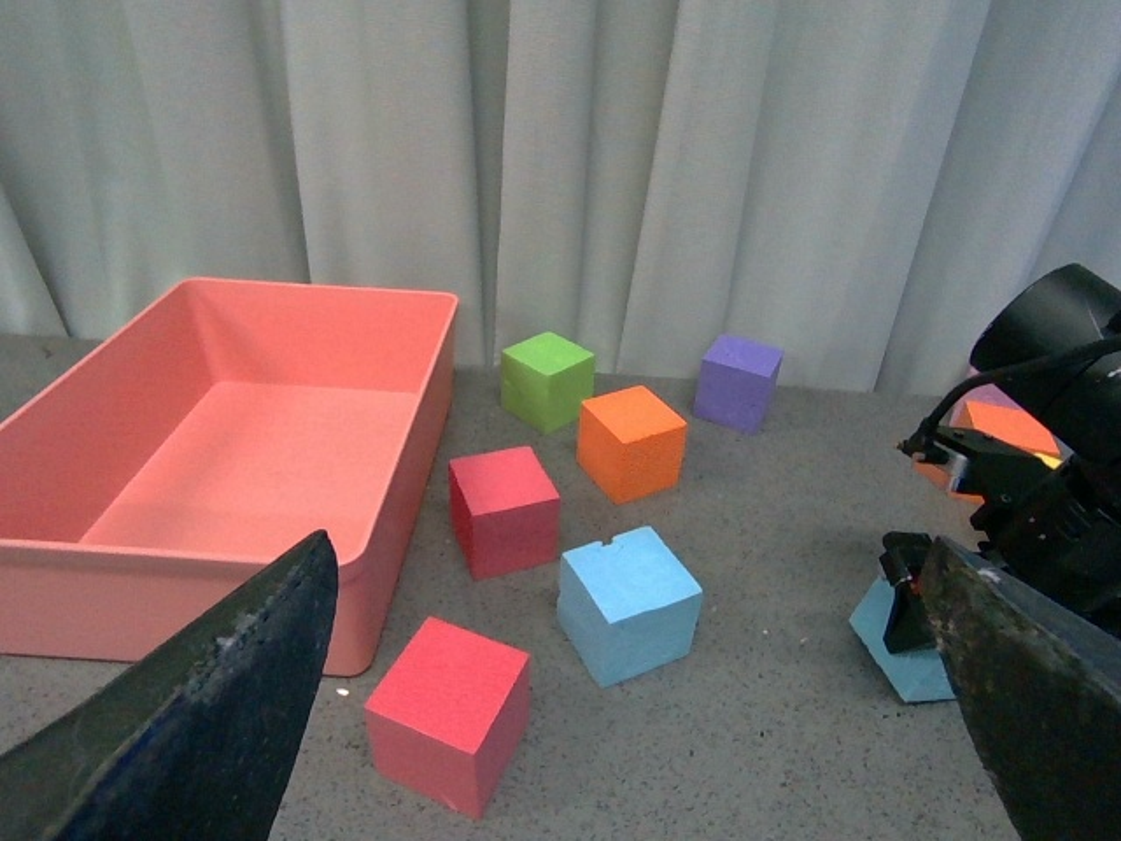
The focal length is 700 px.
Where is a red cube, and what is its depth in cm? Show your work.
Position in the image: (449, 705)
Opposite edges: (410, 788), (484, 639)
Size in pixels = √((484 − 410)² + (788 − 639)²) = 166 px
Actual size ≈ 7.9 cm
Depth = focal length × actual size / size in pixels = 700 × 7.9 / 166 = 33.3 cm
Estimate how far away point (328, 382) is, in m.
0.655
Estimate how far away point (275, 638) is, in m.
0.079
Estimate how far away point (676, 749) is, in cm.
37.7
